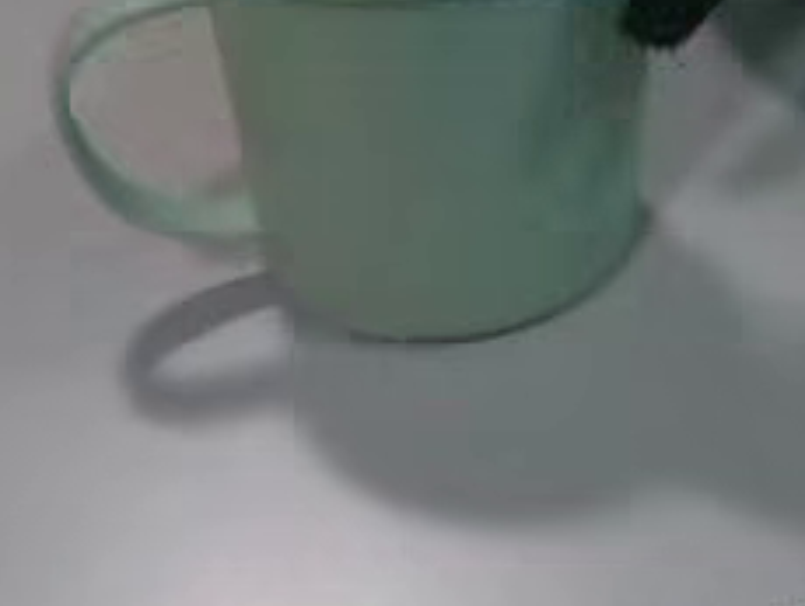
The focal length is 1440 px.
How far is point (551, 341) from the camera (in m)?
0.286
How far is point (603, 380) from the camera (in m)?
0.279
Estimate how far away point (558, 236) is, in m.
0.265
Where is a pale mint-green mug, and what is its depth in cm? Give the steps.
Position in the image: (435, 99)
Opposite edges: (91, 10), (641, 63)
Span in the image = sqrt((641 - 91)^2 + (63 - 10)^2) = 553 px
Real span ≈ 9.7 cm
Distance = focal length * real span / span in the image = 1440 * 9.7 / 553 = 25.3 cm
